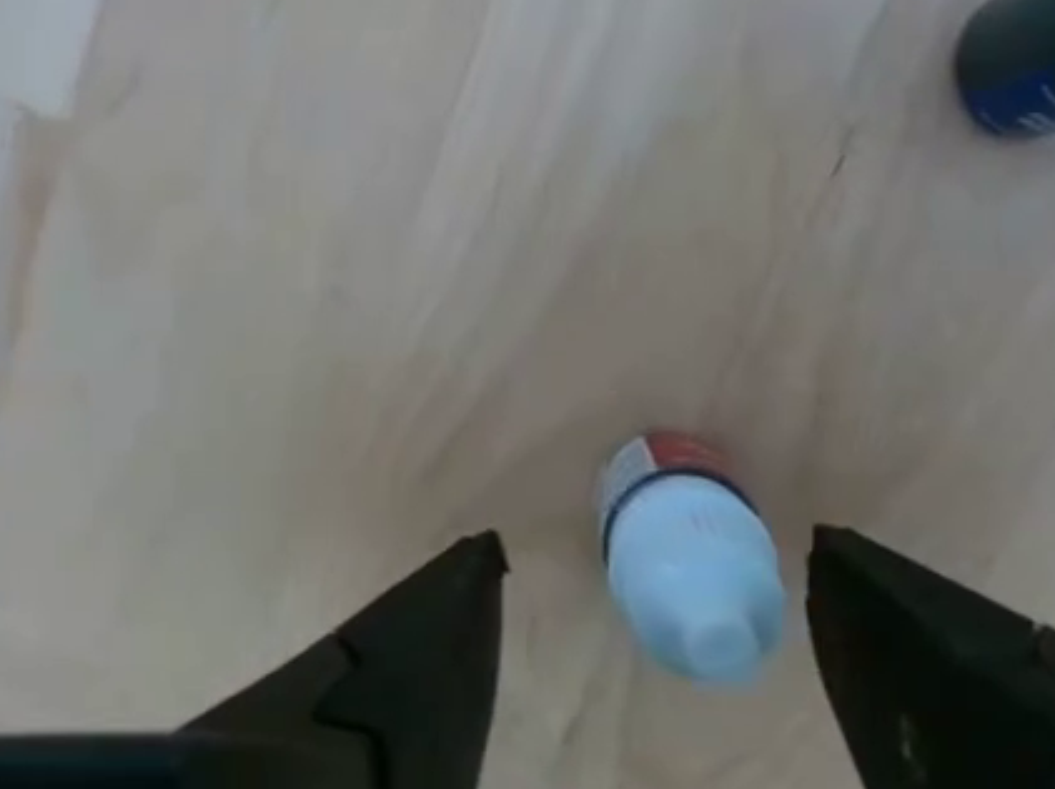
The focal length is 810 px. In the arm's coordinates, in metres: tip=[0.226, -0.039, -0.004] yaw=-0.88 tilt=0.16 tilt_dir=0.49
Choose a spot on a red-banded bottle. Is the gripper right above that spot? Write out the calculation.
Red-banded bottle: pixel (690, 554)
Going straight down, the gripper lands at: (648, 551)
Offset right in the image ~ 0.001 m
Offset up in the image ~ 0.009 m
Image right, in the arm's axes = (cos(yaw), sin(yaw)) = (cos(-0.88), sin(-0.88)) = (0.637, -0.771)
Image up, in the arm's axes = (-sin(yaw), cos(yaw)) = (0.771, 0.637)
Move = offset right * image right + offset up * image up = 0.001 * (0.637, -0.771) + 0.009 * (0.771, 0.637) = (0.008, 0.005) m
New position = tip + move = (0.226, -0.039) + (0.008, 0.005) = (0.234, -0.034) m
Distance to move = sqrt(0.008**2 + 0.005**2) = 0.009 m
Lined up (within 0.02 m)? 0.009 < 0.02, so yes
